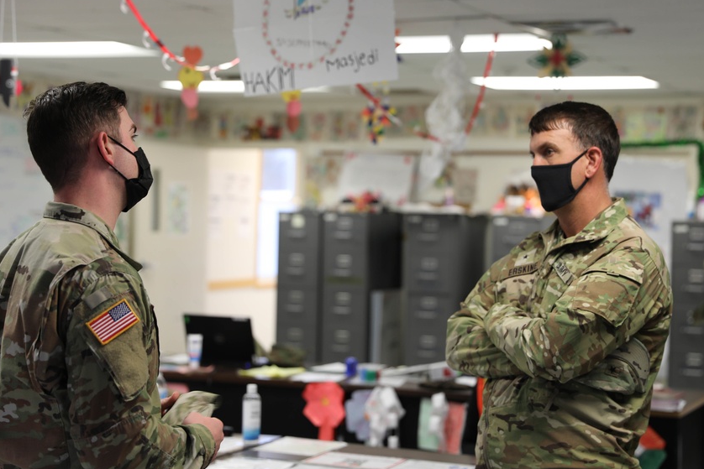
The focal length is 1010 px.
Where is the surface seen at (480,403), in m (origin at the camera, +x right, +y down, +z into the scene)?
(0.51, 0.67, 4.01)

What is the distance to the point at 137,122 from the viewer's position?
9484 mm

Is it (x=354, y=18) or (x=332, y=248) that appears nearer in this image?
(x=354, y=18)

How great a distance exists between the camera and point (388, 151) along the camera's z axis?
9.56m

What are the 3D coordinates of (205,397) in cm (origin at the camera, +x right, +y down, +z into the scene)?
(-32, 36, 223)

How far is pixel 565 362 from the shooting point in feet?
7.69

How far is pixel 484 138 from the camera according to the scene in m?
9.24

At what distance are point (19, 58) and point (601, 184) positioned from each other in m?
5.79

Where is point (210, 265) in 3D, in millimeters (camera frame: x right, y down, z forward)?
(-1547, 339, 11077)

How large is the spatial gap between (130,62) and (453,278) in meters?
3.22

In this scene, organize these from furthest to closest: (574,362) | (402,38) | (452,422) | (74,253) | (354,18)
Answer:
(402,38) > (452,422) > (354,18) > (574,362) > (74,253)

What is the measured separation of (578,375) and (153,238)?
7.64 m

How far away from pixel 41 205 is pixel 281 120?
260cm

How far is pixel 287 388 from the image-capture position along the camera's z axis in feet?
17.5

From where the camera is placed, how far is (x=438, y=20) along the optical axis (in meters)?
5.32

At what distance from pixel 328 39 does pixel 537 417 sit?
1.57 metres

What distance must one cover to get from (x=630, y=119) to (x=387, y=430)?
4749 millimetres

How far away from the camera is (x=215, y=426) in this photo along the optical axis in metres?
2.14

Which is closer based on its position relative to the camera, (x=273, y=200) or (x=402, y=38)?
(x=402, y=38)

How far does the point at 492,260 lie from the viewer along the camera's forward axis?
8.80 meters

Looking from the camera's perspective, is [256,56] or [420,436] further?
[420,436]

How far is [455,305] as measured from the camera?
8.51m

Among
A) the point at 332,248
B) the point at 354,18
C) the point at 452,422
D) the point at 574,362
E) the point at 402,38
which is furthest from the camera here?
the point at 332,248
